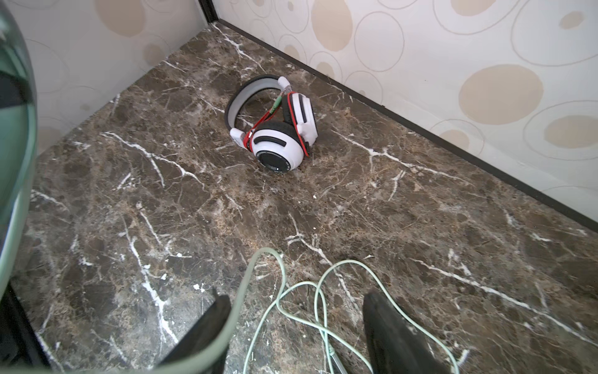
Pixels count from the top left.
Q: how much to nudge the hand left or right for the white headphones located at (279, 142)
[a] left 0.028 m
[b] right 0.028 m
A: a
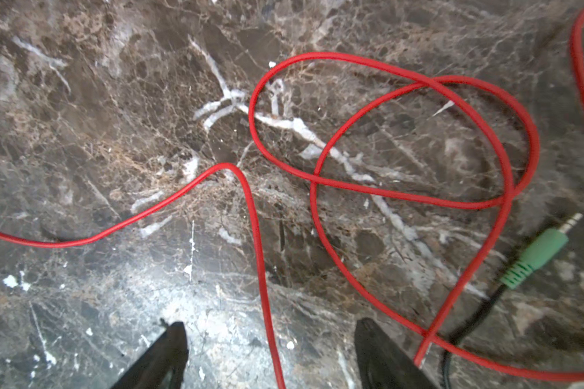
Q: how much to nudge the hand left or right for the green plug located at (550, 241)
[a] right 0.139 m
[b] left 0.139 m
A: a
